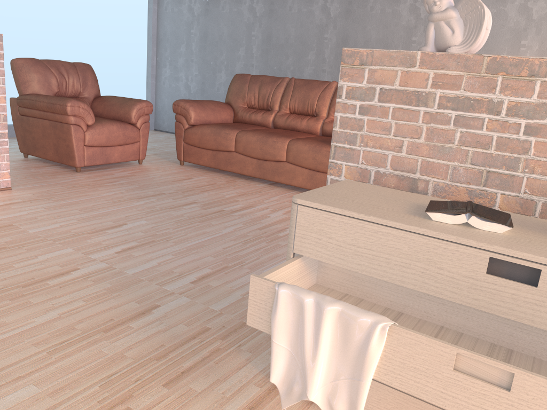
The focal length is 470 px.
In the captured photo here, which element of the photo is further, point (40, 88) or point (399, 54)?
point (40, 88)

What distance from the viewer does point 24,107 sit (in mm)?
4216

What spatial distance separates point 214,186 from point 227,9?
3.26 meters

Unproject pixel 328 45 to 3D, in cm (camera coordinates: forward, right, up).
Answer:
(557, 64, 187)

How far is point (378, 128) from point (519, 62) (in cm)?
46

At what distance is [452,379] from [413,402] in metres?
0.33

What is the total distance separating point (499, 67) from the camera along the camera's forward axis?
4.60 ft

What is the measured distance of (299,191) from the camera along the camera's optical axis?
4.14 meters

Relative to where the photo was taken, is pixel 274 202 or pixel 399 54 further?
pixel 274 202

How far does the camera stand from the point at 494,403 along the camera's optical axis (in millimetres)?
915

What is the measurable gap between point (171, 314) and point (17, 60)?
350 cm

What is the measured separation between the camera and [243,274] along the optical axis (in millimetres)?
2311

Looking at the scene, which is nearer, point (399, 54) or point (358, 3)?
point (399, 54)

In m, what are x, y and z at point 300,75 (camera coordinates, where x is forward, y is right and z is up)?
(5.83, 0.33, 1.60)

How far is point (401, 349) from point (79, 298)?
1.41m

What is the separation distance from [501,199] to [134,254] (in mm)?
1731

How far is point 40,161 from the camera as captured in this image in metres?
4.40

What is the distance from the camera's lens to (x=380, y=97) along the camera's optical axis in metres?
1.61

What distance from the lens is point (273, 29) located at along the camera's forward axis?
5.93 meters

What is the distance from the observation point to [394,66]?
5.15 ft

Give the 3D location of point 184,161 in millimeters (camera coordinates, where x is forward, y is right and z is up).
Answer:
(4821, -911, 443)

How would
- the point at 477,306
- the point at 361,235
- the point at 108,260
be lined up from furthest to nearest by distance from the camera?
the point at 108,260 > the point at 361,235 > the point at 477,306

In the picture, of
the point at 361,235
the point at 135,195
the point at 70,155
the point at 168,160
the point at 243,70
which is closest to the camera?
the point at 361,235
